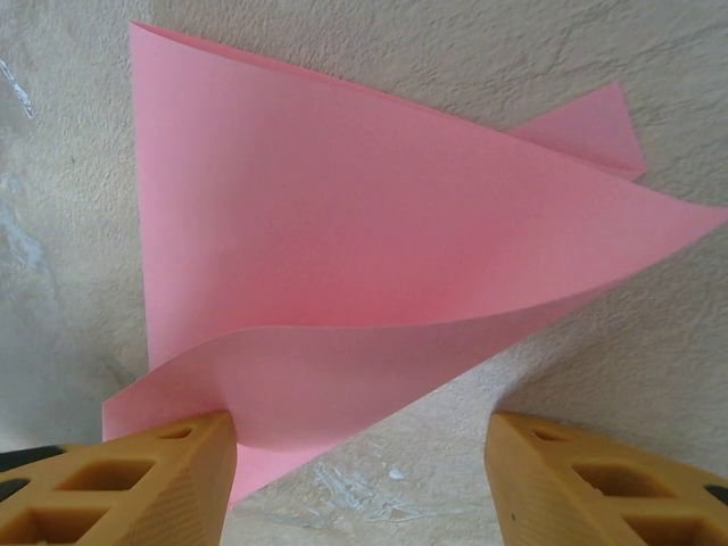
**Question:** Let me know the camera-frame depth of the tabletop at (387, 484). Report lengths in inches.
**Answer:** ~4.3 in

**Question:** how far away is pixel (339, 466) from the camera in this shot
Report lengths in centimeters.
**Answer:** ~11.3 cm

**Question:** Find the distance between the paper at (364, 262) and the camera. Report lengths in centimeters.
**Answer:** ~7.9 cm

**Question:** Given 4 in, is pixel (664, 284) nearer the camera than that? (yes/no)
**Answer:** yes

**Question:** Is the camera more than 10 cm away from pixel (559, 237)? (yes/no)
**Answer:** no

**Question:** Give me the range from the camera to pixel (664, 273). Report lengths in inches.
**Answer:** ~2.6 in

